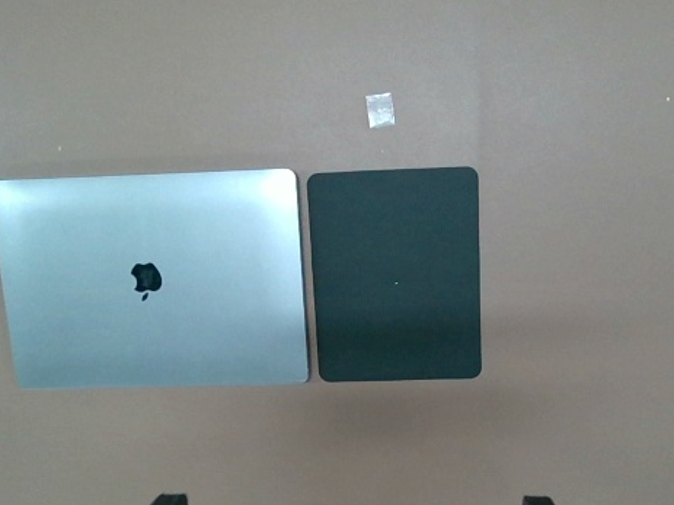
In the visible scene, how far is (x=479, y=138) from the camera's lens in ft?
1.72

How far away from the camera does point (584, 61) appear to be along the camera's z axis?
504 millimetres

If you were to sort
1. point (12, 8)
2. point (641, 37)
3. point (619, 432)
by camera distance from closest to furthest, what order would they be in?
point (641, 37) → point (619, 432) → point (12, 8)

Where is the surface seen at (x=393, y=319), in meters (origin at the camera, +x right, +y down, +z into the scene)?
(0.057, 0.066, 0.551)

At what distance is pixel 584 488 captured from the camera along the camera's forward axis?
1.776 ft

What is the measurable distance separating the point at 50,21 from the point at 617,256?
57.8cm

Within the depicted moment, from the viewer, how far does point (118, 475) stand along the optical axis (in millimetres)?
608

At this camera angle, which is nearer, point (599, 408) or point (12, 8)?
point (599, 408)

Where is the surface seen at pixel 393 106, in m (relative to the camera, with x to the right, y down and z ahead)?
(0.054, -0.134, 0.532)

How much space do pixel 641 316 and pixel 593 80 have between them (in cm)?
22.7

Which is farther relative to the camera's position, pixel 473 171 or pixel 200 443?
pixel 200 443

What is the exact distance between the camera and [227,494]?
594 millimetres

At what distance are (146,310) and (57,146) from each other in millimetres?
179

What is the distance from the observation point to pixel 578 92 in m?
0.51

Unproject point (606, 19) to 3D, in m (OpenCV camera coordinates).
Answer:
(0.242, -0.209, 0.498)

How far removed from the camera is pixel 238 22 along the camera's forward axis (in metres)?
0.54

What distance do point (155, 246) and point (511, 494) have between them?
438 millimetres

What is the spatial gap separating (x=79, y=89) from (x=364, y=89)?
10.69 inches

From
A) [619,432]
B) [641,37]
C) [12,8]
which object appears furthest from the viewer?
[12,8]

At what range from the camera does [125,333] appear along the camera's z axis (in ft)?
1.92

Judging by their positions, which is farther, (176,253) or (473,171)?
(176,253)

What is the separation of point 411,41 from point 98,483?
555mm

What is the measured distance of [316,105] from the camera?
542 mm
